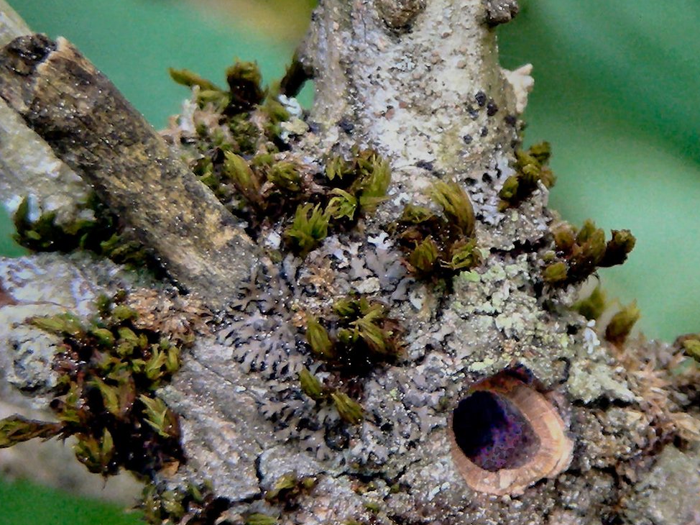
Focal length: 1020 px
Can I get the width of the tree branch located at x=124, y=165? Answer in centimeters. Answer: Roughly 0.5 cm.
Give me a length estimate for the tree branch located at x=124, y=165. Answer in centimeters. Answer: About 2.0 cm, I think.
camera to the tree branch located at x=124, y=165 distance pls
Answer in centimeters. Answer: 6.0 cm from the camera.
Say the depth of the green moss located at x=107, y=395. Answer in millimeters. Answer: Its depth is about 62 mm.
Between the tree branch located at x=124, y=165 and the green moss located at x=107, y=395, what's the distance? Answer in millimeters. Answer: That's roughly 14 mm.
